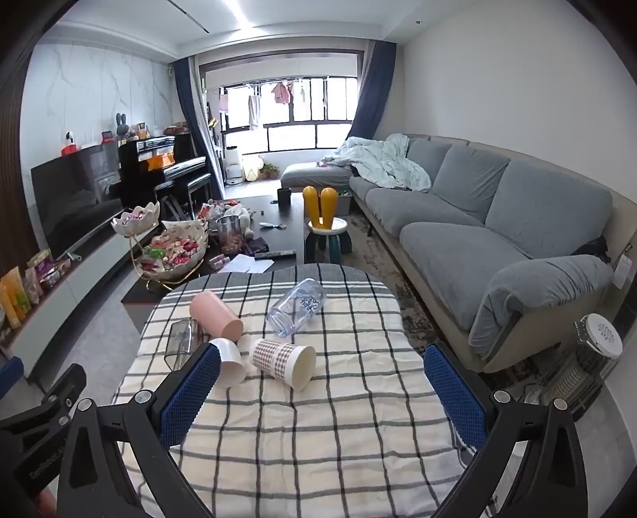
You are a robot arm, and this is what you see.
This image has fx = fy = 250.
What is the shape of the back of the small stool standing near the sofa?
The back of the stool is shaped like a pair of upright, rounded rabbit ears.
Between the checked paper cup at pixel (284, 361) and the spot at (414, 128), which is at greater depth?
The spot at (414, 128).
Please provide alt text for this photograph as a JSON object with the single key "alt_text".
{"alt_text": "A living room with a grey sofa, a television and a table covered with a checked cloth on which several cups lie, seen between black gripper jaws with blue pads."}
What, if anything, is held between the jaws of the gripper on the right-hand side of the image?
The gripper on the right is not holding anything.
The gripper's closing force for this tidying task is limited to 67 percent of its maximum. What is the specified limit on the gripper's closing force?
67 percent of its maximum
